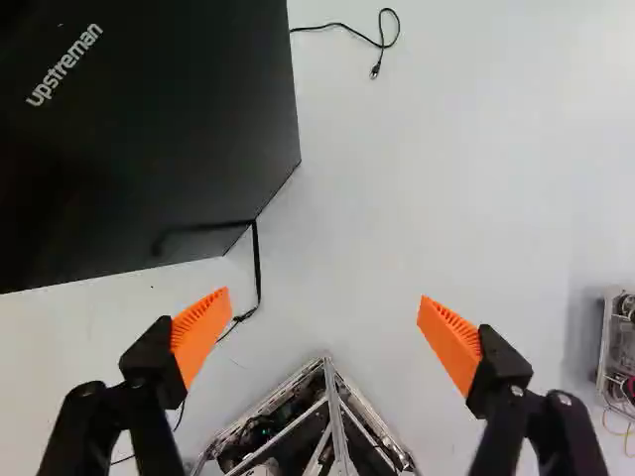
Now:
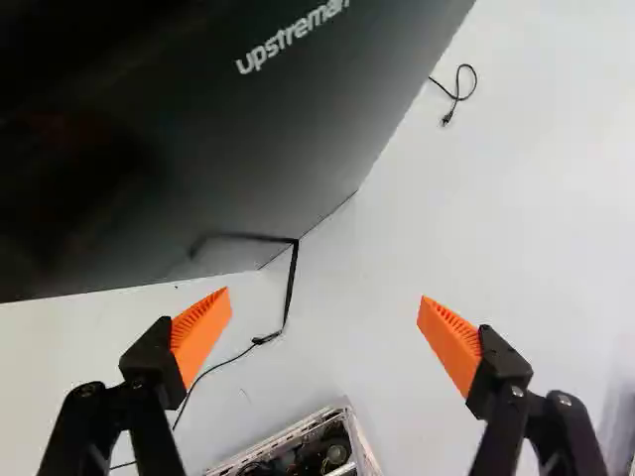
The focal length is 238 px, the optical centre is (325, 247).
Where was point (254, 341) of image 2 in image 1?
[236, 319]
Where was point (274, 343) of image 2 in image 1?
[254, 317]
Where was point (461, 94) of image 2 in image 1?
[387, 41]
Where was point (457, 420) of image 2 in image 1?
[431, 349]
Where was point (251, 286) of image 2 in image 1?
[220, 271]
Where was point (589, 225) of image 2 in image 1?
[531, 149]
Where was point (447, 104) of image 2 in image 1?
[374, 53]
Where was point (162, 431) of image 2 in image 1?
on the gripper
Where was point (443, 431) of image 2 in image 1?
[419, 361]
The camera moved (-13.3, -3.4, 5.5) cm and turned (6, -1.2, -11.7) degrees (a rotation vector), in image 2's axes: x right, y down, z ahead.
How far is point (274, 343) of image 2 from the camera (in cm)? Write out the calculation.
Same point in image 1: (254, 317)
Lens distortion: small
With the camera's turn undone = (254, 317) rotated by (-6, 1.2, 11.7) degrees = (241, 328)
Parallax in x = 241 - 274 = -33 px
Pixels from centre = 241 - 325 = -84 px
Depth = (focal length × move right - pixels from centre × move ahead) / parallax = (238 × (-13.3) - (-84) × 5.5) / (-33) = (-3165.4 - (-462)) / (-33) = -2703.4 / (-33) = 81.9 cm
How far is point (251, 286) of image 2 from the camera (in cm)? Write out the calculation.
Same point in image 1: (220, 271)
Lens distortion: small
With the camera's turn undone = (220, 271) rotated by (-6, 1.2, 11.7) degrees = (220, 275)
Parallax in x = 220 - 251 = -31 px
Pixels from centre = 220 - 325 = -105 px
Depth = (focal length × move right - pixels from centre × move ahead) / parallax = (238 × (-13.3) - (-105) × 5.5) / (-31) = (-3165.4 - (-577.5)) / (-31) = -2587.9 / (-31) = 83.5 cm
